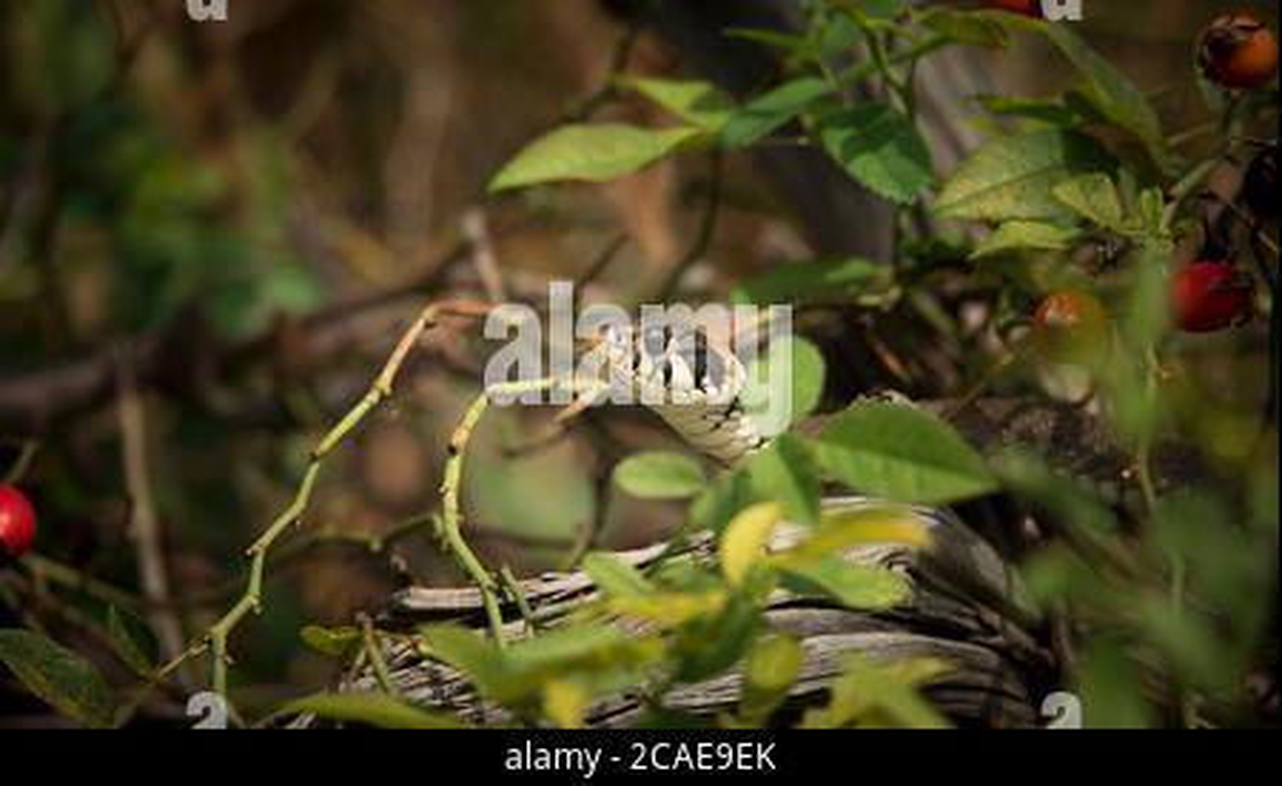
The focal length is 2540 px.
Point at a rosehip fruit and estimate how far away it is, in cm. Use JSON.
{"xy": [1209, 297], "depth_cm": 48.9}
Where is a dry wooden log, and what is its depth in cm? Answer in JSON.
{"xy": [918, 627], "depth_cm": 50.8}
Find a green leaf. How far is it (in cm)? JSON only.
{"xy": [593, 152], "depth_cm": 56.8}
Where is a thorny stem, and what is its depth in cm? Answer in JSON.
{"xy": [309, 488], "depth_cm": 49.1}
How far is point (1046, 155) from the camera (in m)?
0.51
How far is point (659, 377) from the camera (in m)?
0.52
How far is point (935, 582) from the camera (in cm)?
51.1
